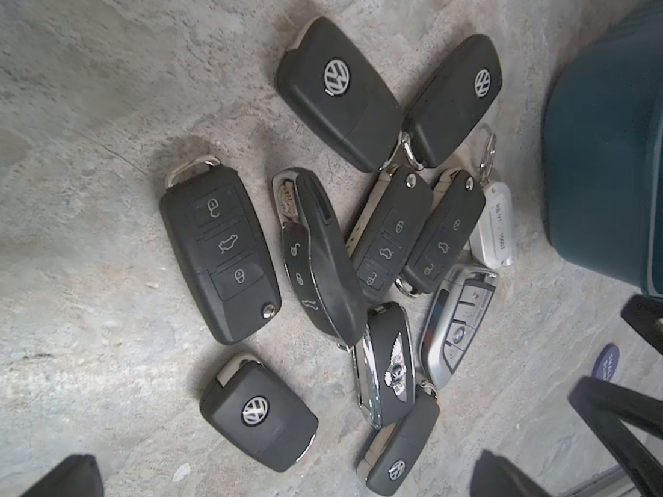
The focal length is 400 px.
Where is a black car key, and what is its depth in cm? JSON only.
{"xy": [204, 204], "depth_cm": 14.4}
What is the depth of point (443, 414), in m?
0.282
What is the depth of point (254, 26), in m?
0.152
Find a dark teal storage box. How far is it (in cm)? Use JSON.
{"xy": [625, 221], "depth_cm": 23.3}
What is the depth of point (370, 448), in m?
0.244
